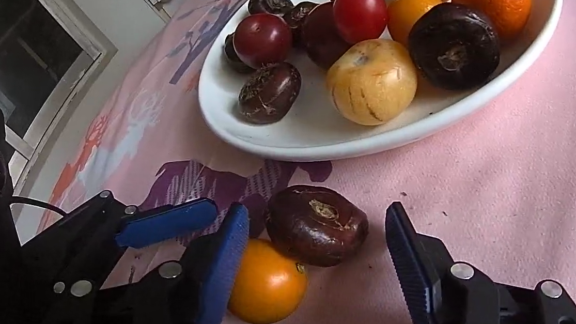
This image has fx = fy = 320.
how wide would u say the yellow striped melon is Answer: 1.6 inches
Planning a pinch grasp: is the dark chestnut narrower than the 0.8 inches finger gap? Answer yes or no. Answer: no
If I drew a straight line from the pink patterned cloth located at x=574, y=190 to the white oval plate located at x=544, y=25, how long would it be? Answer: 2.7 inches
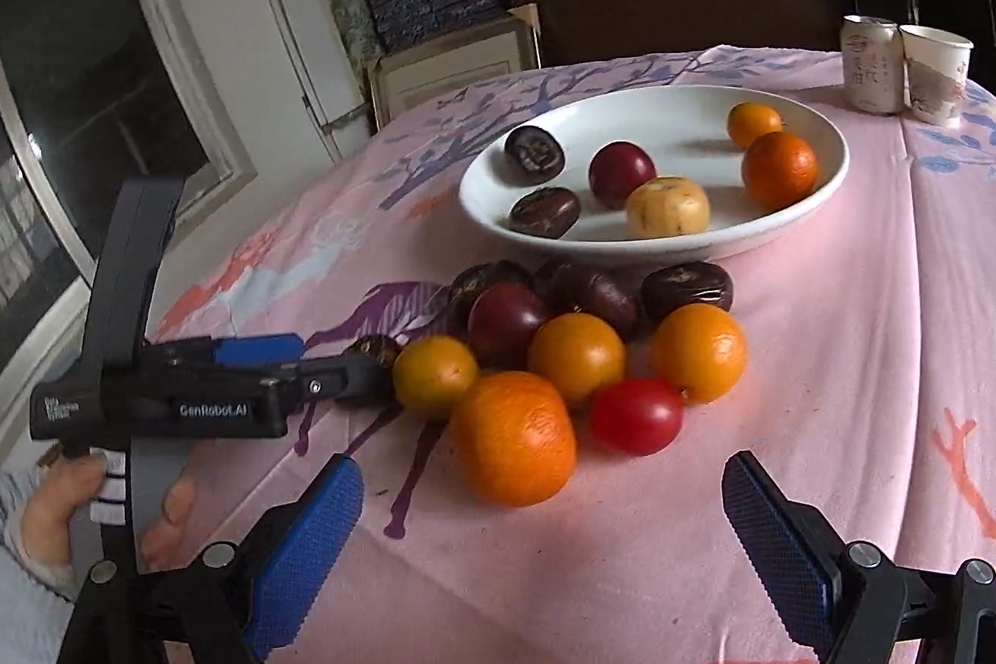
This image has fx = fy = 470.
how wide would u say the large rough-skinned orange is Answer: 1.5 inches
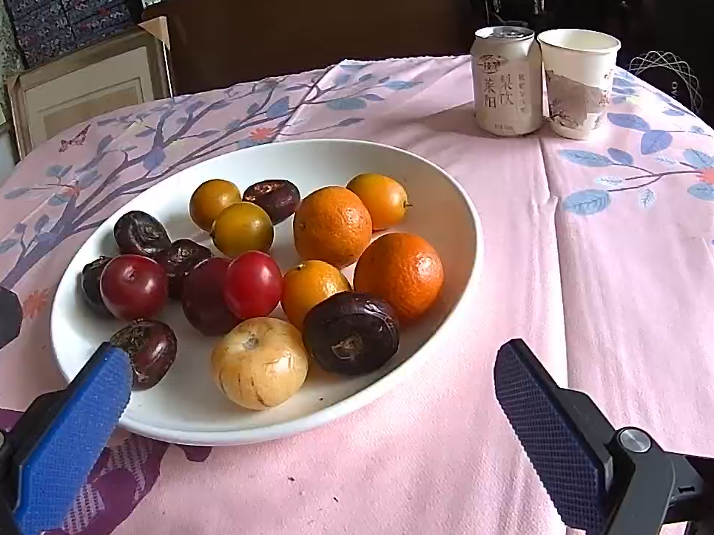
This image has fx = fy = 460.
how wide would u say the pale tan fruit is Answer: 1.6 inches
